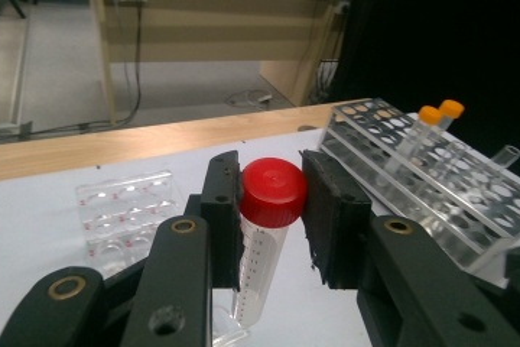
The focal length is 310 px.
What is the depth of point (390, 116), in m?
0.431
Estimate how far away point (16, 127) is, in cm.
148.7
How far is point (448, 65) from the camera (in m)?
1.093
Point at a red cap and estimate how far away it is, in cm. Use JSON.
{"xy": [278, 194], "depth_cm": 9.5}
